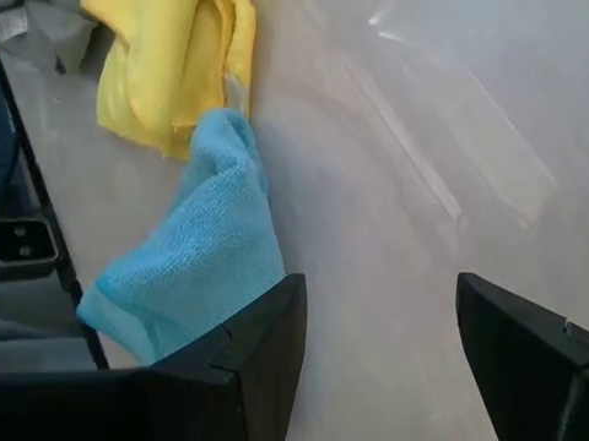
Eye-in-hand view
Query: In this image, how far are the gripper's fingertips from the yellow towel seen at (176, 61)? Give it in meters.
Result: 0.206 m
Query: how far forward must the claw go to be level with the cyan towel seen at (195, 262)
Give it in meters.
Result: 0.070 m
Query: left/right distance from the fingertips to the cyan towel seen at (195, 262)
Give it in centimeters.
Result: left: 8.2 cm
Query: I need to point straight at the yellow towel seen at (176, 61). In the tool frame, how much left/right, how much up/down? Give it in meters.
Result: left: 0.114 m, up: 0.063 m
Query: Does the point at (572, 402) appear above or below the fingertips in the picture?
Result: below
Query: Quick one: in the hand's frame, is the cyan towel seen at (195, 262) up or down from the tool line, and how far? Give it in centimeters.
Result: down: 2.7 cm
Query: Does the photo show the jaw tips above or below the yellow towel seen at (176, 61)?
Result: below
